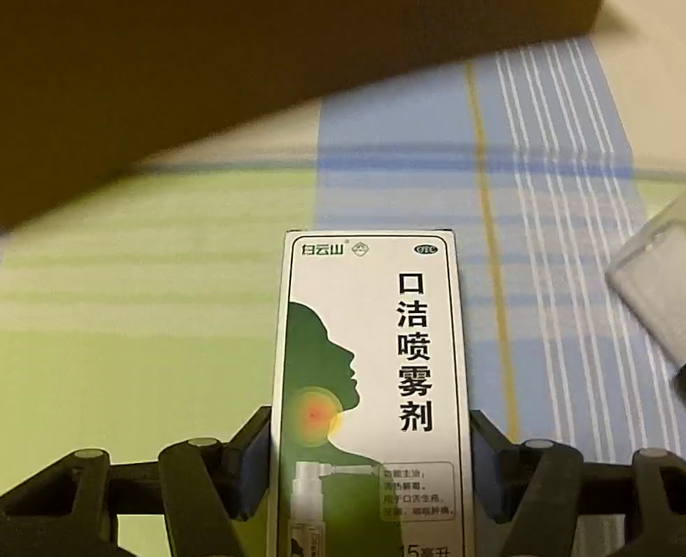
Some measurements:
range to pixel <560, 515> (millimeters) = 71
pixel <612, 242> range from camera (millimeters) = 199
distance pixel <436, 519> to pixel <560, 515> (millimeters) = 62
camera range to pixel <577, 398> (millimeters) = 173
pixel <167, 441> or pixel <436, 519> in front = pixel <436, 519>
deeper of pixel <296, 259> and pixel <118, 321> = pixel <118, 321>
